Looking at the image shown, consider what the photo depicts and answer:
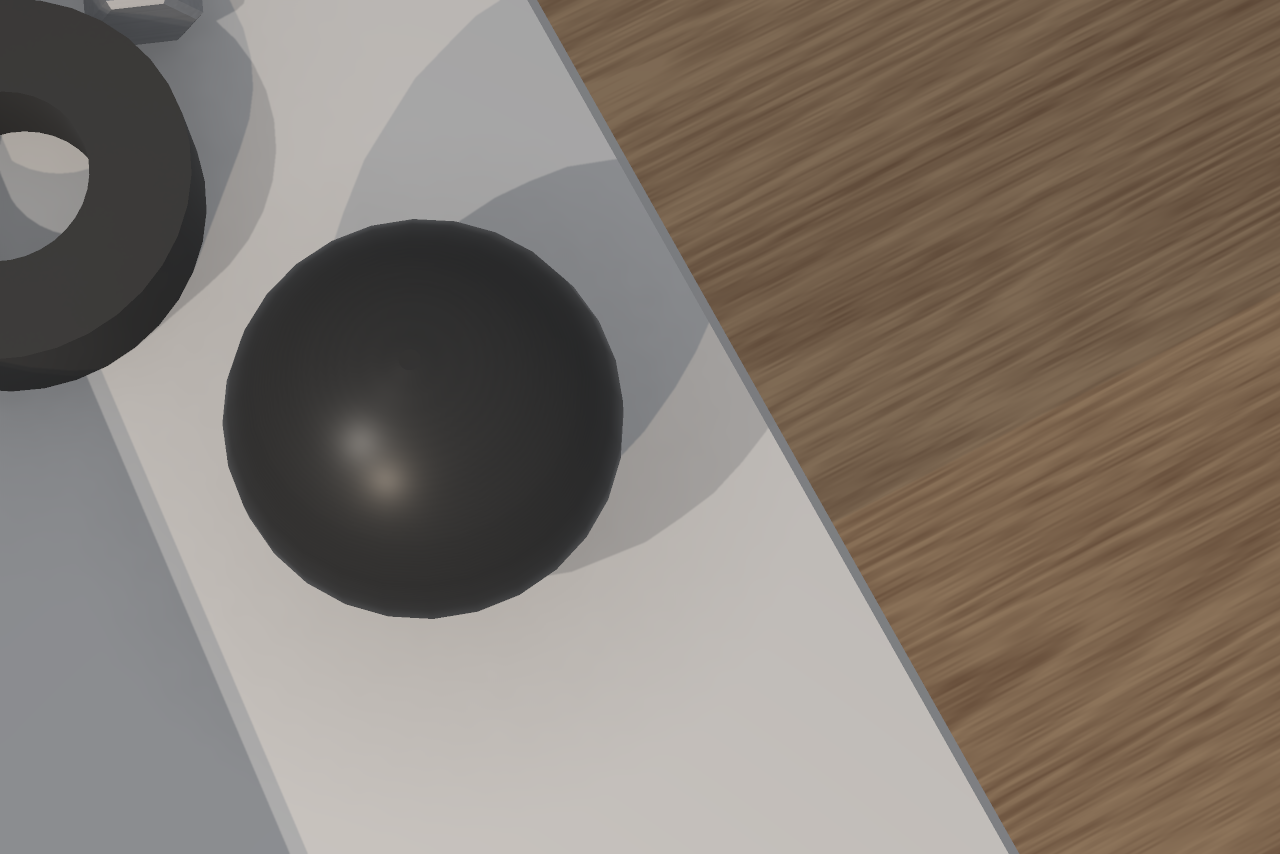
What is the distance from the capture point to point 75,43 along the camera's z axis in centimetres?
52.8

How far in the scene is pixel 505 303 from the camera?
0.470 metres

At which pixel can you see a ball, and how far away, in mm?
(423, 419), 460 mm

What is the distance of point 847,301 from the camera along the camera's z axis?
4.923 ft

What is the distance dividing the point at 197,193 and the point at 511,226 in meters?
0.057

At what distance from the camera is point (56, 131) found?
1.771 ft

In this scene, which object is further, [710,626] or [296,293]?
[710,626]

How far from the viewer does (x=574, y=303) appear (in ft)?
1.587

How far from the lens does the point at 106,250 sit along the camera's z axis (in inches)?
20.36

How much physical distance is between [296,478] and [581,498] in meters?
0.046

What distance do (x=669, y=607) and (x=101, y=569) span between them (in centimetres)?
10.0

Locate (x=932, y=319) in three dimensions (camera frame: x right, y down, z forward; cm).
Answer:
(14.8, -5.5, 149.8)

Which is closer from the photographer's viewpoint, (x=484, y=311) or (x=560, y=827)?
(x=484, y=311)

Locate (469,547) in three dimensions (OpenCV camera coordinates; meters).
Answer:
(-0.027, 0.019, 0.469)

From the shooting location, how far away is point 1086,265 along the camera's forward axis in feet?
4.941

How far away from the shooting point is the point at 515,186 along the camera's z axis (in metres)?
0.541

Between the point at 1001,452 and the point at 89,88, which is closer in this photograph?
the point at 89,88

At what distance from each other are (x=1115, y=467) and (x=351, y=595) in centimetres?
103.6
